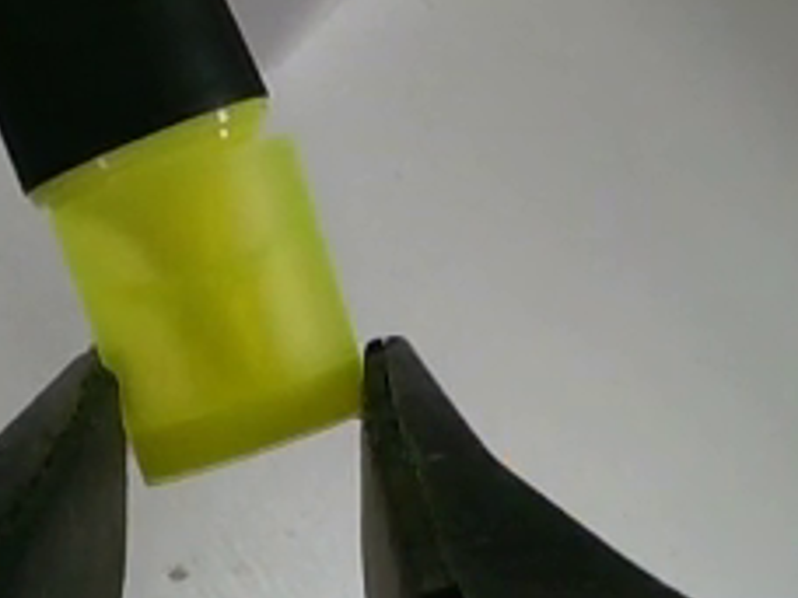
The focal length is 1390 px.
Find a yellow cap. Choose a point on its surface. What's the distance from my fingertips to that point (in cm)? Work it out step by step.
Where the fingertips would meet: pixel (245, 370), depth ≈ 14.9 cm
Yellow cap: pixel (190, 232), depth ≈ 13.9 cm
Forward = object depth - fingertip depth = 13.9 - 14.9 = -1.0 cm
Right of the fingertips ≈ -0.5 cm
Down from the fingertips ≈ -1.5 cm
Straight-line distance = sqrt(forward^2 + right^2 + down^2) = sqrt((-1.0)^2 + (-0.5)^2 + (-1.5)^2) = 1.9 cm
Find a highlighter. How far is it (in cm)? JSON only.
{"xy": [120, 78], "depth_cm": 13.9}
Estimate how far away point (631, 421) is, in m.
0.521
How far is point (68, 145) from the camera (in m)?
0.139
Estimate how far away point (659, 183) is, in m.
0.569
